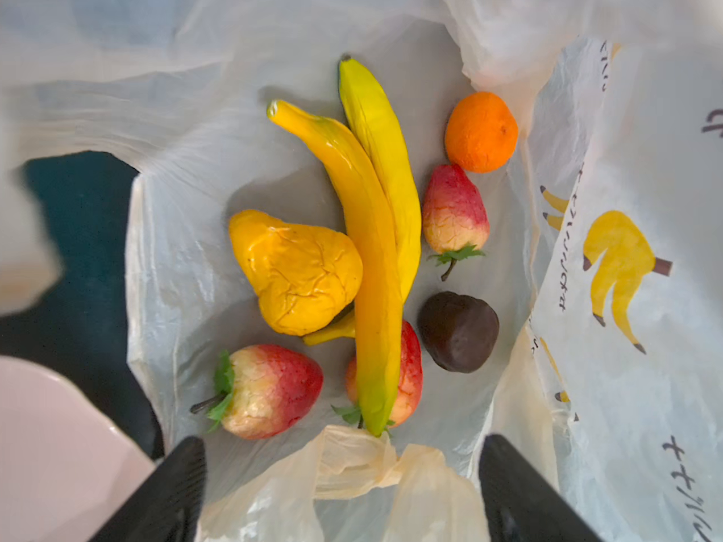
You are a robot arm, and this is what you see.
### What width must the gripper clear to close on the lumpy yellow fruit? A rough figure will do.
61 millimetres.

### Which one is more in the foreground, the lumpy yellow fruit or the orange?
The lumpy yellow fruit.

### Length of the straight line joining the lumpy yellow fruit near column 295, row 270 and the orange near column 482, row 130? A rough figure will do.
177 millimetres.

